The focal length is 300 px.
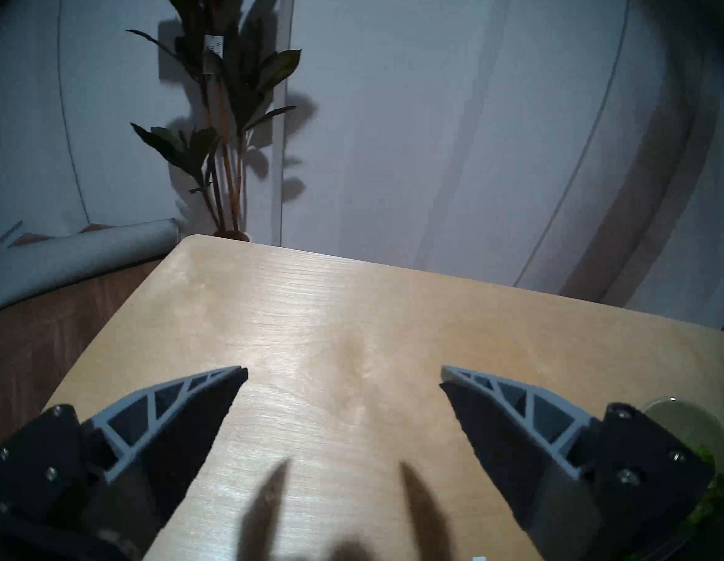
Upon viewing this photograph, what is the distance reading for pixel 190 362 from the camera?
26.1cm

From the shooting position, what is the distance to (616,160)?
4.411ft

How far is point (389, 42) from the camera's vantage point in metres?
1.136

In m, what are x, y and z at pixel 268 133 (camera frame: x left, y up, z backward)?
(0.383, 0.611, -1.196)

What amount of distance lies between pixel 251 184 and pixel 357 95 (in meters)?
0.613

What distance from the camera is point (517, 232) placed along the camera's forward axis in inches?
56.75

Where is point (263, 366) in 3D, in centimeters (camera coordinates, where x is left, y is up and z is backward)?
(9.2, -8.1, -27.3)

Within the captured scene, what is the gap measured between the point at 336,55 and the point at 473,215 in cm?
92.0

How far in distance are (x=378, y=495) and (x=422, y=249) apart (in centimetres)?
152.5

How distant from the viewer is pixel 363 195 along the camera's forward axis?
153.9cm

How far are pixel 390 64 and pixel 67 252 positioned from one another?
171.7 cm

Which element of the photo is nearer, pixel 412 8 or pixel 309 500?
pixel 309 500

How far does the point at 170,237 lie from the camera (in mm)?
1466

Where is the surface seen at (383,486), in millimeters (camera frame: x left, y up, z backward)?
(-17, -155, -211)

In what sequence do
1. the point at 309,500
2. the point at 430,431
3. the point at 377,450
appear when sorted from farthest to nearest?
the point at 430,431 → the point at 377,450 → the point at 309,500

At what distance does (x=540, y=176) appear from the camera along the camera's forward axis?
126.4 cm

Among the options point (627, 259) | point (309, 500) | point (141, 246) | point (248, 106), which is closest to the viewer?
point (309, 500)

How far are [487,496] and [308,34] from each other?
1529mm

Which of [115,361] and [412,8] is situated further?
[412,8]

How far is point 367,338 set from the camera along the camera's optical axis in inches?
12.75

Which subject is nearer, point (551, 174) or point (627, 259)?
point (551, 174)

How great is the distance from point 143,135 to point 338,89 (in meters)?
0.809

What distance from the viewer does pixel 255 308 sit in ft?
1.077
